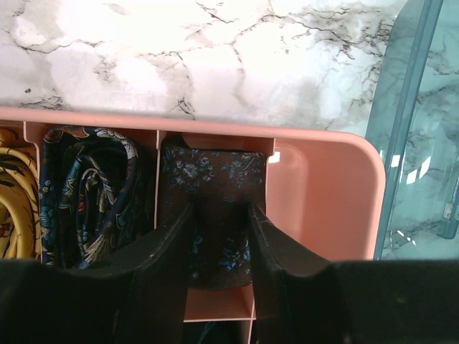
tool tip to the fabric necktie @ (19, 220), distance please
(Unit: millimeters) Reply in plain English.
From the fingertips, the distance to the fabric necktie @ (19, 220) comes to 100 millimeters.
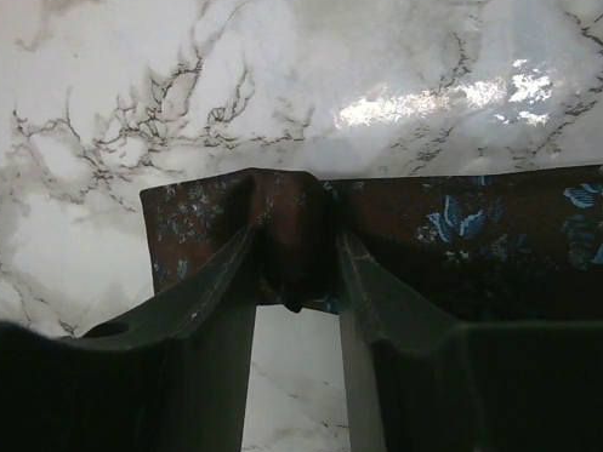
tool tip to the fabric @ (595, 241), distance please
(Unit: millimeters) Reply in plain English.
From the fingertips, the distance to the fabric @ (595, 241) comes to 82 millimeters.
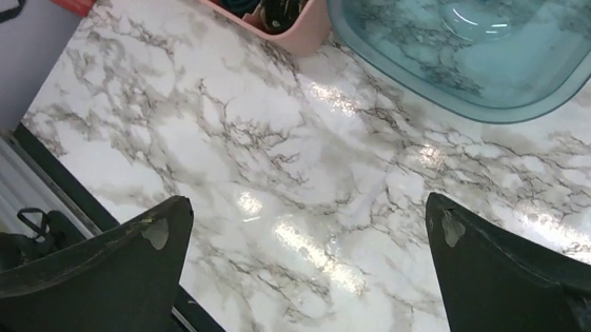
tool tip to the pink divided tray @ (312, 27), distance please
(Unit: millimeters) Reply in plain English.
From the fingertips, the distance to the pink divided tray @ (312, 27) comes to 322 millimeters.
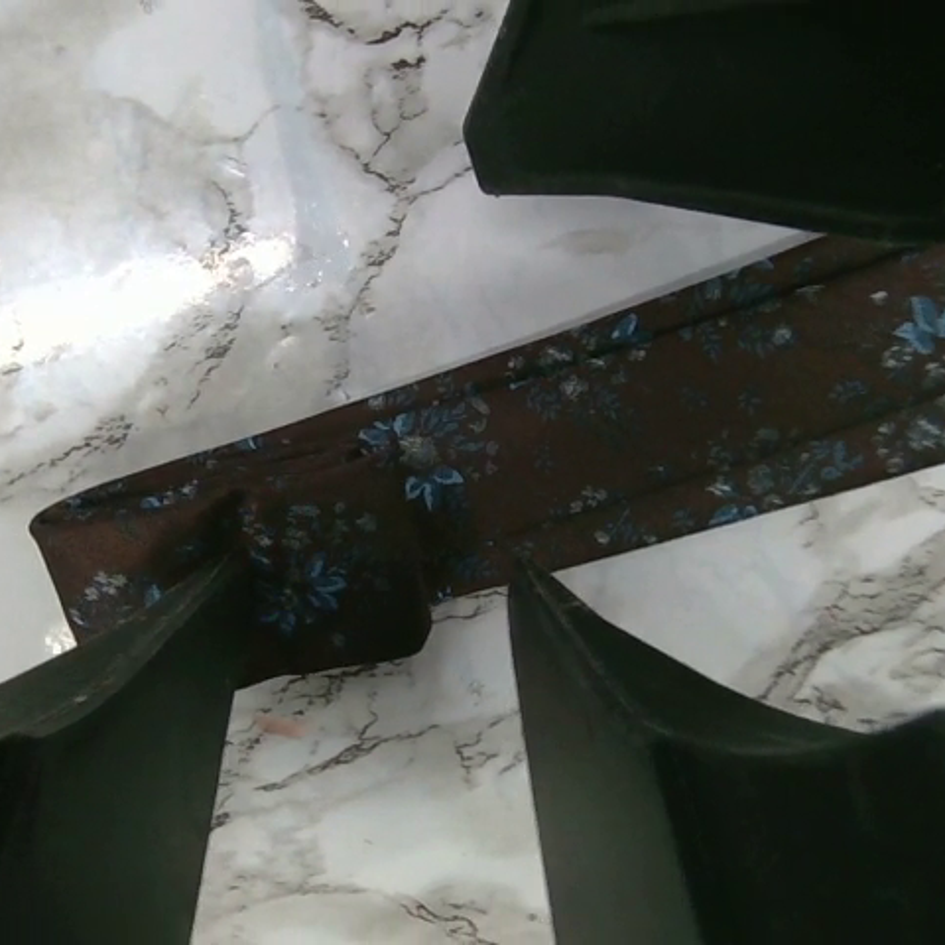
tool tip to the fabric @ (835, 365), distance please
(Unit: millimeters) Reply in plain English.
From the fingertips, the distance to the fabric @ (835, 365) comes to 112 millimeters.
